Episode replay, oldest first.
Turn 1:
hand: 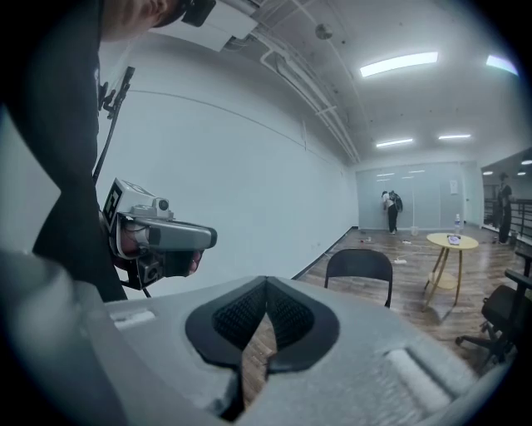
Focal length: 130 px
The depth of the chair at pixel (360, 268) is 0.67 m.
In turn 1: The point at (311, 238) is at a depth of 2.07 m.
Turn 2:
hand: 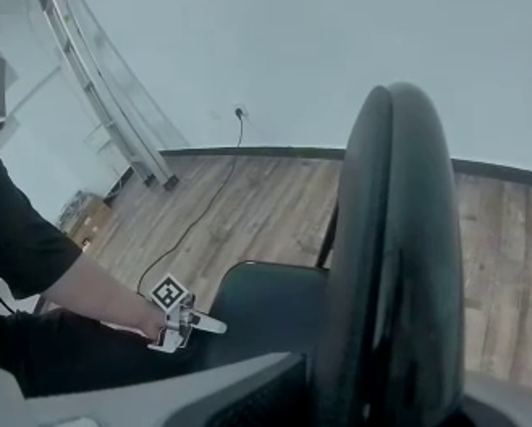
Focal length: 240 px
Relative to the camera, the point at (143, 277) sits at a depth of 1.59 m.
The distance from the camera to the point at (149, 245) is 1.78 m.
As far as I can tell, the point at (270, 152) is 1.61 m from the camera.
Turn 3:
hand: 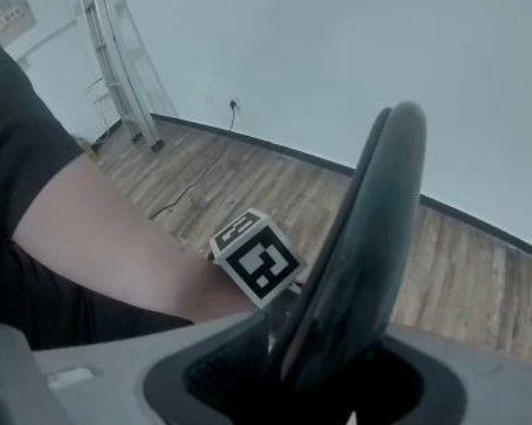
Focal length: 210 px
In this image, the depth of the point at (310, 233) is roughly 1.12 m.
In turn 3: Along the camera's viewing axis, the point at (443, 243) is 0.89 m out.
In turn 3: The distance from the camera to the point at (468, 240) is 0.85 m.
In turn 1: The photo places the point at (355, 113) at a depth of 2.43 m.
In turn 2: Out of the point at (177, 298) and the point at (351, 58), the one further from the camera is the point at (351, 58).
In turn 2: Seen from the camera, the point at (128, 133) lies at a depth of 1.83 m.
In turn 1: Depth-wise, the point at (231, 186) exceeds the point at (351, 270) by 0.40 m.
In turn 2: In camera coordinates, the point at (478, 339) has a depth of 0.51 m.
